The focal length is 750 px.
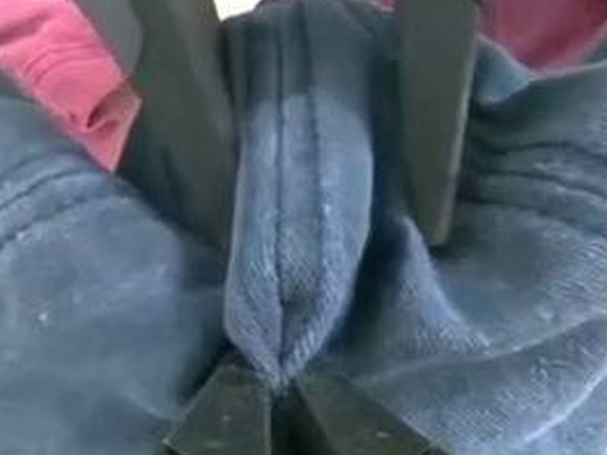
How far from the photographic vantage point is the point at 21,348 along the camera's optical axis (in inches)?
4.56

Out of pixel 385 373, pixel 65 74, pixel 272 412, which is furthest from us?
pixel 65 74

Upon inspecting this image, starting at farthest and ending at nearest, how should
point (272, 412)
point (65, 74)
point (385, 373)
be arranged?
point (65, 74) → point (385, 373) → point (272, 412)

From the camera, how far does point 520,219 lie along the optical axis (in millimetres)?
119

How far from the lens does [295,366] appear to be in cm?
10.2

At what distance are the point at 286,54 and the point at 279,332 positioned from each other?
45mm

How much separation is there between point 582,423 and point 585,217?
3.5cm

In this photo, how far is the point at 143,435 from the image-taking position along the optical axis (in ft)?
0.369

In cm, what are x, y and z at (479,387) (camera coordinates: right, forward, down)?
(2.5, 11.2, 2.4)

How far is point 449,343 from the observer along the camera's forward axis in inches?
4.33

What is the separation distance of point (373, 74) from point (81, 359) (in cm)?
6.6

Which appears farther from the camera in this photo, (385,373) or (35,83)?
(35,83)

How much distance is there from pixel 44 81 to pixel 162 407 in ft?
1.121

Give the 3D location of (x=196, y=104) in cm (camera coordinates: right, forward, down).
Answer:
(-1.7, 11.3, -1.9)

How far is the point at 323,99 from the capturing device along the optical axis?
0.386 ft

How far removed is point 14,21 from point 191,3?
36.4 centimetres

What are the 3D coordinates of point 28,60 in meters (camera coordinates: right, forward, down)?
(-0.160, 0.418, -0.097)

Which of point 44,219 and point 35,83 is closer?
point 44,219

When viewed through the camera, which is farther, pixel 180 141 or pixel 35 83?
pixel 35 83

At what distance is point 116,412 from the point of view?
0.114 meters

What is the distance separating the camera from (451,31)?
11.2cm

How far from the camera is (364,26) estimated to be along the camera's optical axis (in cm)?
12.7

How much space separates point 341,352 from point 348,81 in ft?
0.141
